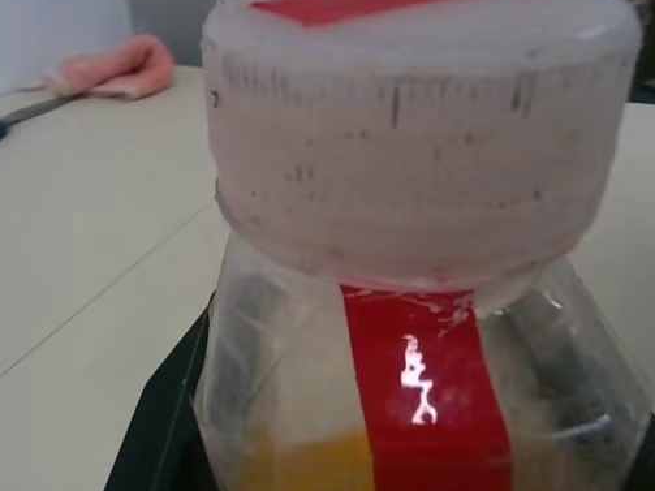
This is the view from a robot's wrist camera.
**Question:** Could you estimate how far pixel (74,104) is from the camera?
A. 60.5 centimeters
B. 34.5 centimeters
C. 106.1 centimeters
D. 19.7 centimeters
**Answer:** A

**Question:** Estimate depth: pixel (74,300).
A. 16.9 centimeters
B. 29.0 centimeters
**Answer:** B

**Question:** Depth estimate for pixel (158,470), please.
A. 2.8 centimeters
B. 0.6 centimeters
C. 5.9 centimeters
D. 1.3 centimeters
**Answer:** C

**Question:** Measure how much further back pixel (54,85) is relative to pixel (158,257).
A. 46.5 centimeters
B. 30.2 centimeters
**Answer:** B

